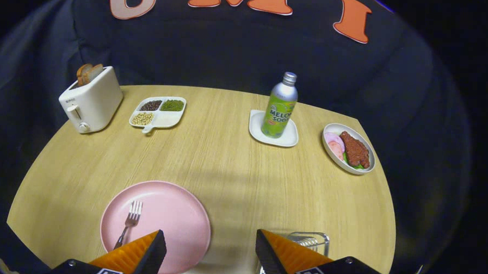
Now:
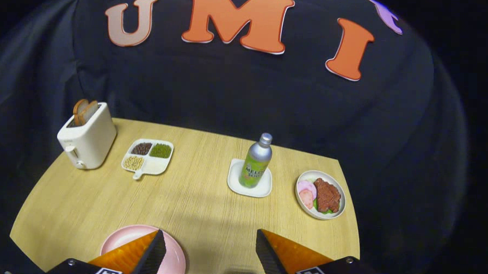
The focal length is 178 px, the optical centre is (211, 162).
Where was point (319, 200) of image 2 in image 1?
[348, 153]
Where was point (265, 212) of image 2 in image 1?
[295, 164]
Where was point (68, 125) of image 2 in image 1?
[71, 88]
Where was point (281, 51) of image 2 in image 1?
[289, 12]
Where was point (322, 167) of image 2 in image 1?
[345, 123]
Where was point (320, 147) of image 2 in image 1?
[338, 107]
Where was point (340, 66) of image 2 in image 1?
[347, 29]
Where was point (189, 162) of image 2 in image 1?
[204, 115]
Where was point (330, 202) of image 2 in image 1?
[360, 156]
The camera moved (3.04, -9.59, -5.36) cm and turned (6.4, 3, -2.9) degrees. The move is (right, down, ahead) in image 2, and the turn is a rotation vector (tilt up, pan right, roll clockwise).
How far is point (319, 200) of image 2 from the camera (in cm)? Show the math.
In image 1: (348, 153)
Lens distortion: too large to triangulate
Depth ≈ 45.3 cm
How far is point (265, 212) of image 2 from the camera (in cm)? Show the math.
In image 1: (295, 164)
Lens distortion: too large to triangulate
Depth ≈ 44.8 cm
